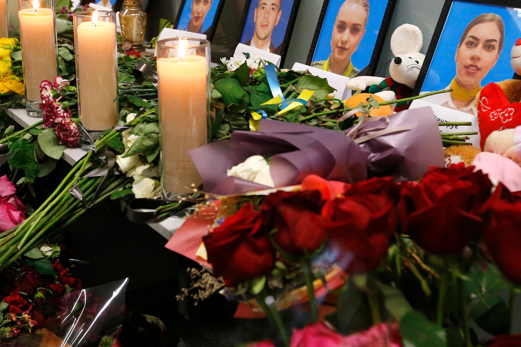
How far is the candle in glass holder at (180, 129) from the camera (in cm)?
71.6
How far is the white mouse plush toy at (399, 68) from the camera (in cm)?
130.6
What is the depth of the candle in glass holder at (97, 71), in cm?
96.4
